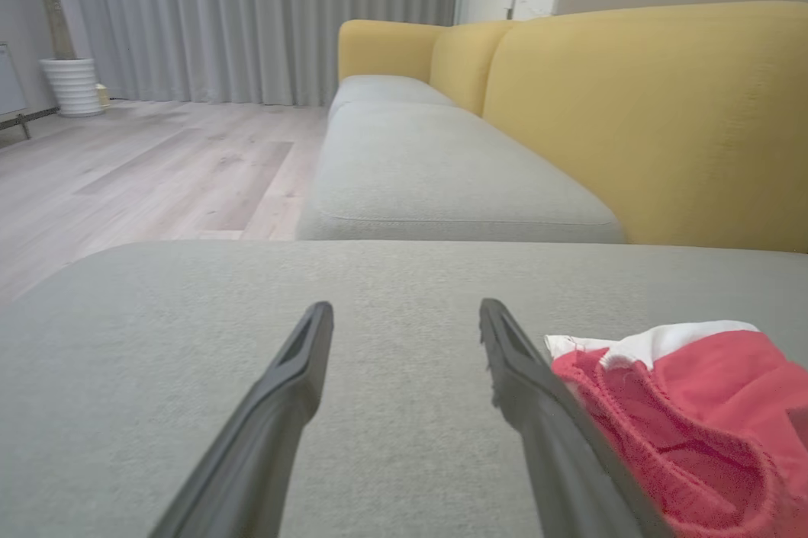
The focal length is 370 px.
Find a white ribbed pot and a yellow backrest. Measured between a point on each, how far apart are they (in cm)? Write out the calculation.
White ribbed pot: pixel (72, 85), depth ≈ 246.3 cm
Yellow backrest: pixel (677, 120), depth ≈ 58.2 cm
Difference in the image plane ≈ 294.0 cm
Depth difference = 246.3 - 58.2 = 188.1 cm
Total distance = sqrt(difference in the image plane^2 + depth difference^2) = sqrt(294.0^2 + 188.1^2) = 349.0 cm
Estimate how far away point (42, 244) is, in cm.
107.4
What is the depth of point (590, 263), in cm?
39.4
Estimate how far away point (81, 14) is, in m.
2.844
